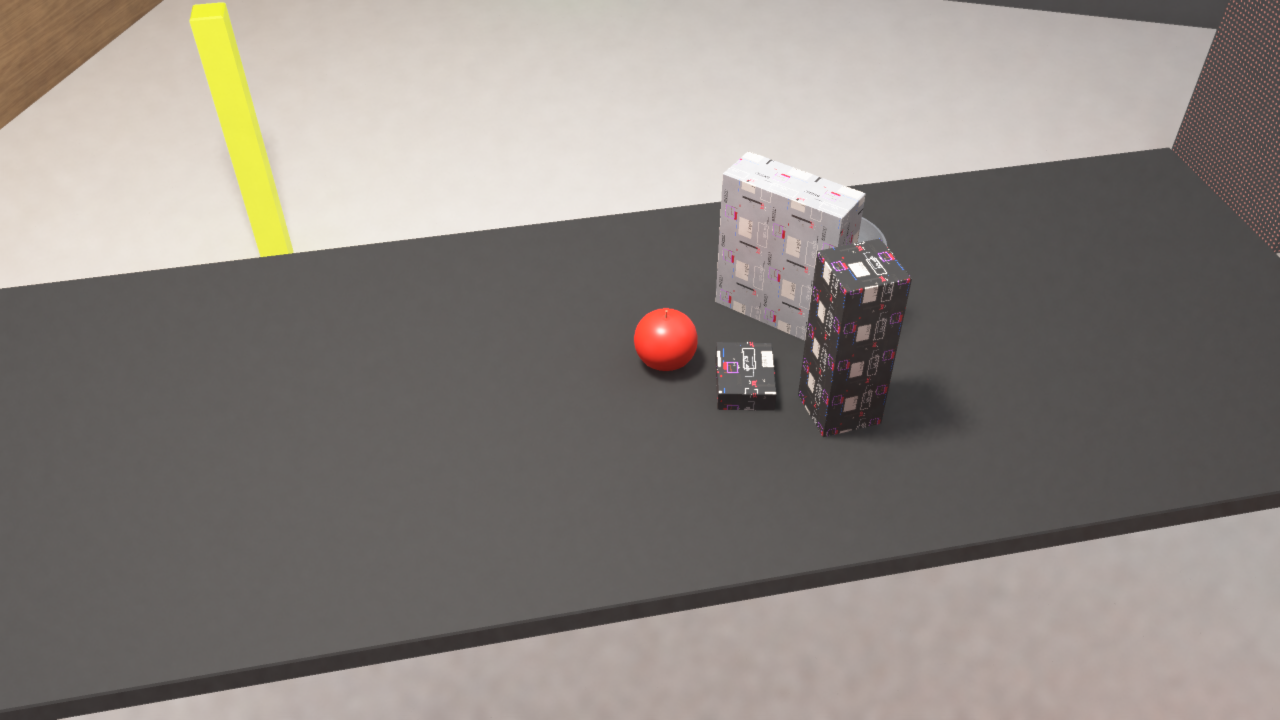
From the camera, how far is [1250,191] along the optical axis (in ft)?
9.46

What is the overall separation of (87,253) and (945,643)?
231.0 cm

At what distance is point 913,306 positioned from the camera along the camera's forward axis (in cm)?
138.4

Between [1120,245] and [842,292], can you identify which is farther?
[1120,245]

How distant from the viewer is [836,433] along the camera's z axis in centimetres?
122.4

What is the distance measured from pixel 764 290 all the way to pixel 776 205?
12.6 cm

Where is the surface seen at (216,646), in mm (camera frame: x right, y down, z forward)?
(-395, 267, 1033)

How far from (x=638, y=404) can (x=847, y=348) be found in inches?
10.10

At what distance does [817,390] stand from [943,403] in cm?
16.1

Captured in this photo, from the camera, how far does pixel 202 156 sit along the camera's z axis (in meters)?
3.21

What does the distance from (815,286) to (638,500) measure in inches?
11.41

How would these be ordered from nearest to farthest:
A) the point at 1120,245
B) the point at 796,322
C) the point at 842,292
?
the point at 842,292 < the point at 796,322 < the point at 1120,245

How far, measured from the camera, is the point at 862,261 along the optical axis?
1114mm

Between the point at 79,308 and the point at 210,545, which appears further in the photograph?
the point at 79,308

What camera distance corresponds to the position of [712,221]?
1515 mm

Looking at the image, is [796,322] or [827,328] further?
[796,322]

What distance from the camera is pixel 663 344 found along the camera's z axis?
1.25 metres

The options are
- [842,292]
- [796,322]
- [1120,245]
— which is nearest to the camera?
[842,292]

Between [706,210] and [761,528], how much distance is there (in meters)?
0.55

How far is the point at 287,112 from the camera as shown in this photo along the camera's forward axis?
3.38 meters

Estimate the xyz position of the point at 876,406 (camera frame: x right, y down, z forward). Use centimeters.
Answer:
(25.9, 5.1, 121.4)

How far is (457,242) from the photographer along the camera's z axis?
58.38 inches

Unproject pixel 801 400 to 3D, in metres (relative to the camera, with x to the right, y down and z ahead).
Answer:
(0.184, 0.046, 1.263)
